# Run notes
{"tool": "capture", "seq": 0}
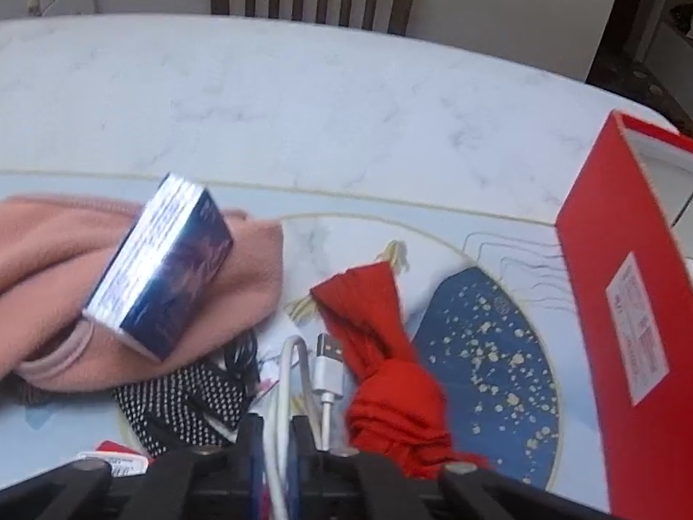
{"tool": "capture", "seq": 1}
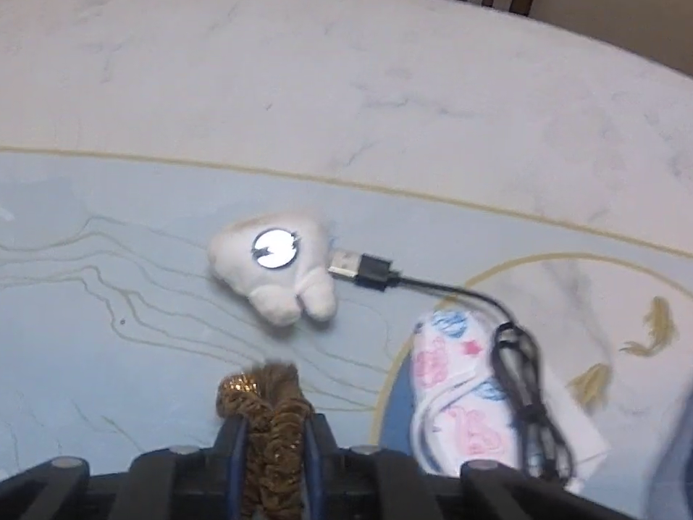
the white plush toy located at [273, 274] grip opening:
48 mm.
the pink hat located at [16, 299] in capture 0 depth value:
250 mm.
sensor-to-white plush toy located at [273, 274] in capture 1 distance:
219 mm.
